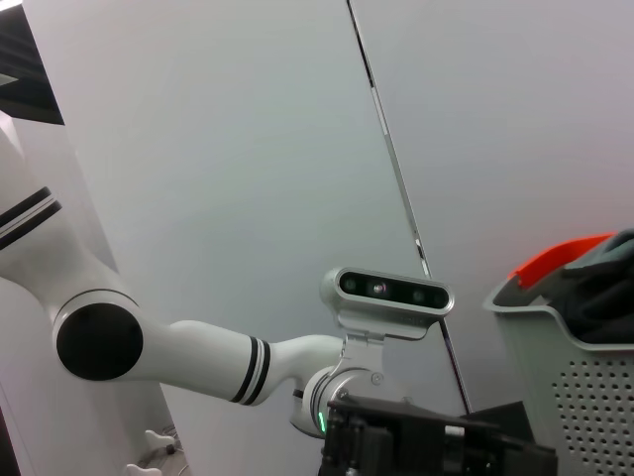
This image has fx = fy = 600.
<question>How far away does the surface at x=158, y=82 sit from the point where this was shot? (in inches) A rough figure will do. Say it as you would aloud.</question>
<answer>thirty inches</answer>
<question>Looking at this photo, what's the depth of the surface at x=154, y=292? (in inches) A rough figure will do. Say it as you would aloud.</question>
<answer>thirty-two inches</answer>
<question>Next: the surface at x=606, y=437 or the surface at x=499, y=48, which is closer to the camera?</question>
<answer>the surface at x=606, y=437</answer>
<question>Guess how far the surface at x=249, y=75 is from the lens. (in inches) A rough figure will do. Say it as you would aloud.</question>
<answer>twenty-nine inches</answer>
